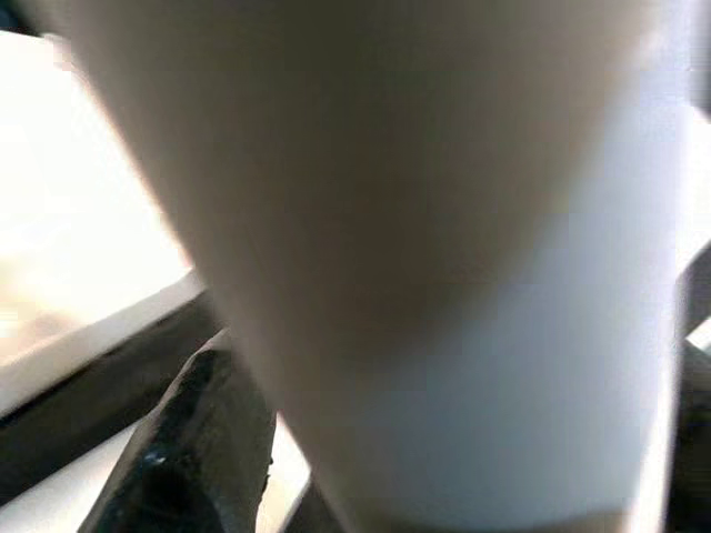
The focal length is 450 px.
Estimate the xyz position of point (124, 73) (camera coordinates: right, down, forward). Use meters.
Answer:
(-0.027, -0.022, 0.052)

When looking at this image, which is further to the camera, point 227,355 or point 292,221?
point 227,355

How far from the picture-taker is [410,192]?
4.7 cm

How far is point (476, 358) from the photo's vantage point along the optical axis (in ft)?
0.180

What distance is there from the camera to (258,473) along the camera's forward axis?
72mm

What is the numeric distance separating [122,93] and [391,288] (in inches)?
1.56

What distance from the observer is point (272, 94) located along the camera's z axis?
4.5cm

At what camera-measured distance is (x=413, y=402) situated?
57 millimetres

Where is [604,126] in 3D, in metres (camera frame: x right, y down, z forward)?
(0.031, -0.017, 0.055)

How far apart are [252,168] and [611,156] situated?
45 millimetres

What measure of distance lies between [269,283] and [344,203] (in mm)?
16

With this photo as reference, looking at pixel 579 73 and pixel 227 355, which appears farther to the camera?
pixel 227 355

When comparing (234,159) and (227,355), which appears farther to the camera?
(227,355)

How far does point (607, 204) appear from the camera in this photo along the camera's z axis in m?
0.059

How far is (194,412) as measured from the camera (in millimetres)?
63

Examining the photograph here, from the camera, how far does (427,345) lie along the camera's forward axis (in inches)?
2.12

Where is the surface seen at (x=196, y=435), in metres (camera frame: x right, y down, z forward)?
(-0.022, 0.024, 0.061)

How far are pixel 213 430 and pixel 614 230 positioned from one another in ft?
0.203

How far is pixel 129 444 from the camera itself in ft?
0.215
